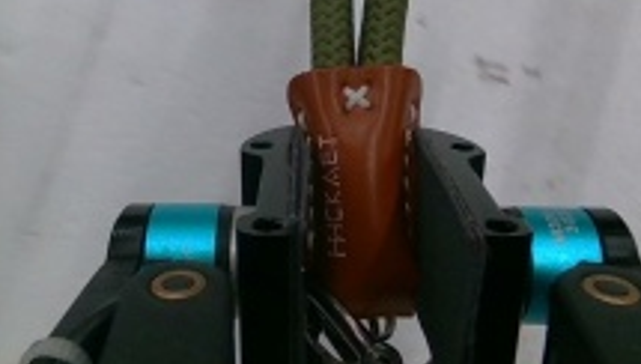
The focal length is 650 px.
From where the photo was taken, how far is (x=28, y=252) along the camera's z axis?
0.158 metres

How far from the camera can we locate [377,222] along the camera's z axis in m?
0.089

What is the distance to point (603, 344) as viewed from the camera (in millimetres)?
62

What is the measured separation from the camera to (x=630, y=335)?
0.063 m

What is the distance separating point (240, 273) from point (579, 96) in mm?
112

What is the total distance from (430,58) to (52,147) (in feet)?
0.318

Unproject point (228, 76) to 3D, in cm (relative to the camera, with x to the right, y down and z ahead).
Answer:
(-2.3, -2.7, 16.0)

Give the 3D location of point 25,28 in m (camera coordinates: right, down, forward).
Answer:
(-0.077, -0.040, 0.164)

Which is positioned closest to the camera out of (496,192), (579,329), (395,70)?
(579,329)

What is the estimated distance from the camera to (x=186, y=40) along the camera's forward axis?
0.531ft

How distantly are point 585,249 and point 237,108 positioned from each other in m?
0.101

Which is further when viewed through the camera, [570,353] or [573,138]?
[573,138]

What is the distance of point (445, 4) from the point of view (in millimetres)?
159

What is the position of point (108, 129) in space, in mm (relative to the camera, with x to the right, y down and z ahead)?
(-53, -13, 160)

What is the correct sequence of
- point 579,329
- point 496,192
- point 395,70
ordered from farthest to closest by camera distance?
point 496,192 > point 395,70 > point 579,329

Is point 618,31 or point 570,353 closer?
point 570,353

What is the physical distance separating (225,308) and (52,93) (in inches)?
4.61

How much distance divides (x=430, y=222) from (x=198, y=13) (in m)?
0.102

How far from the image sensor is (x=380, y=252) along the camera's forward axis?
0.090 meters

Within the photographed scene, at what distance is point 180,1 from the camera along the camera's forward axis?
16.3cm

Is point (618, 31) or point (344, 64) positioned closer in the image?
point (344, 64)

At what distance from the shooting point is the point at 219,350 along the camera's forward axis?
6.1cm

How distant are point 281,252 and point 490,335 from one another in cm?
2.6
